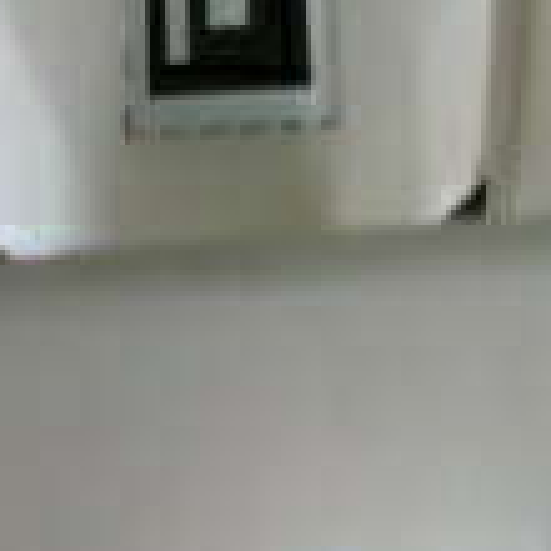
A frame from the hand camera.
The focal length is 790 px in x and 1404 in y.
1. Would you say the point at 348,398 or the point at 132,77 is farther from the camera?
The point at 132,77.
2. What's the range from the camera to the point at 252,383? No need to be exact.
About 8cm.
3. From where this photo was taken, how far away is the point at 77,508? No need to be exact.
About 8cm.
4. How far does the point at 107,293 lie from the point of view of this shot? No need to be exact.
About 8cm.
